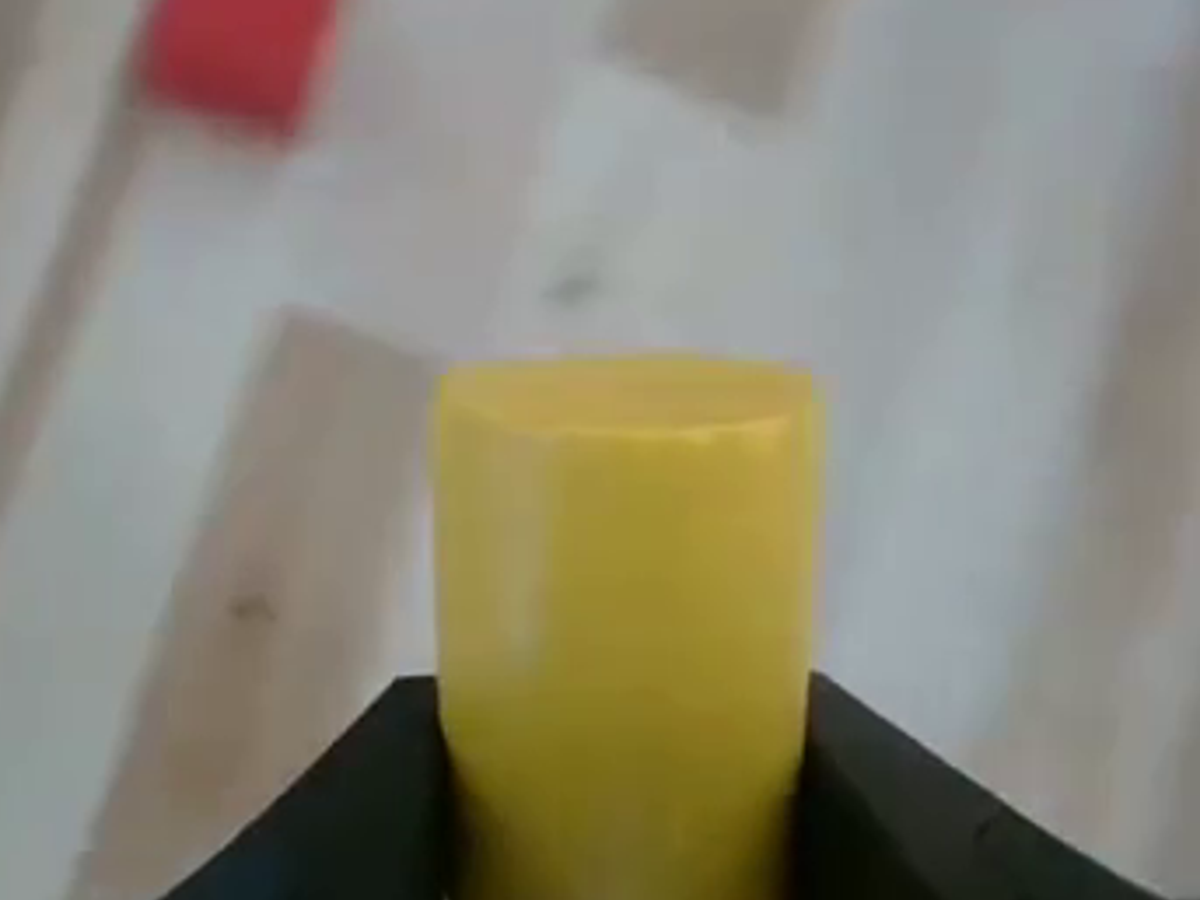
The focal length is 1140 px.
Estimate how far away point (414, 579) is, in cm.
22.6
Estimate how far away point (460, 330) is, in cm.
22.9
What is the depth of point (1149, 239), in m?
0.259
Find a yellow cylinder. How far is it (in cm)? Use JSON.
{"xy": [624, 464], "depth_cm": 7.5}
